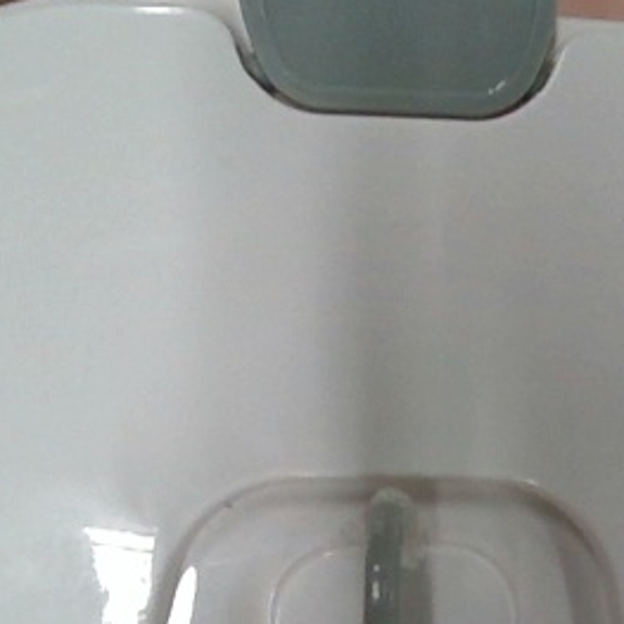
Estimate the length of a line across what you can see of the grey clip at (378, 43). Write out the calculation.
Physical span ≈ 6.0 cm
Opposite edges: (251, 35), (549, 54)
Span in pixels = √((549 − 251)² + (54 − 35)²) = 299 px
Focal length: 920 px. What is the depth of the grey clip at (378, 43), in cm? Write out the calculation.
Depth = focal length × physical span ÷ span in pixels = 920 × 6.0 ÷ 299 = 18.5 cm
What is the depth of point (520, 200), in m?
0.19
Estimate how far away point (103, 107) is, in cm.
18.0
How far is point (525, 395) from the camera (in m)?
0.19
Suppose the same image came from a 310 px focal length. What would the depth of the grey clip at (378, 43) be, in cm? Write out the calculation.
Depth = focal length × physical span ÷ span in pixels = 310 × 6.0 ÷ 299 = 6.2 cm
